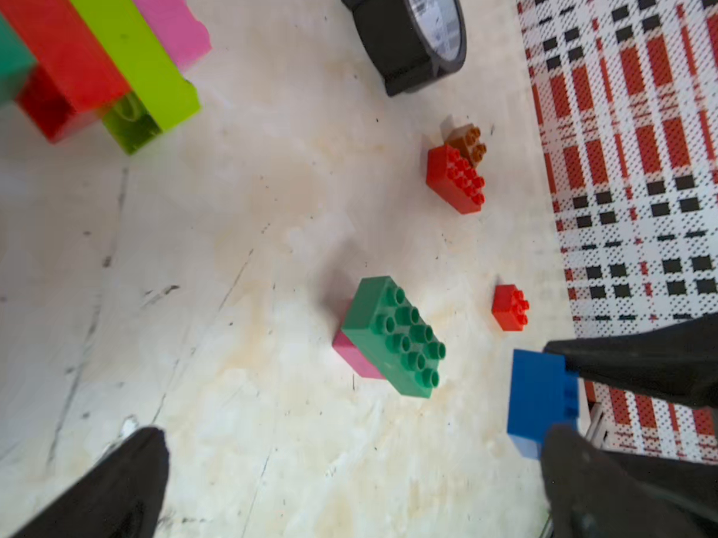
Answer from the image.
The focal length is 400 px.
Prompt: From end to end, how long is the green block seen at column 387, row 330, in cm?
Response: 6.8 centimeters.

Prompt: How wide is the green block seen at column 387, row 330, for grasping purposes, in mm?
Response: 35 millimeters.

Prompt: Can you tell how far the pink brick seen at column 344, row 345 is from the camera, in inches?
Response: 8.7 inches.

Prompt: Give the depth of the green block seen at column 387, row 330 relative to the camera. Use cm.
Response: 20.0 centimeters.

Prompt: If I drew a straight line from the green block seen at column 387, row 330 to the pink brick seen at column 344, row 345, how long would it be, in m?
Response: 0.033 meters.

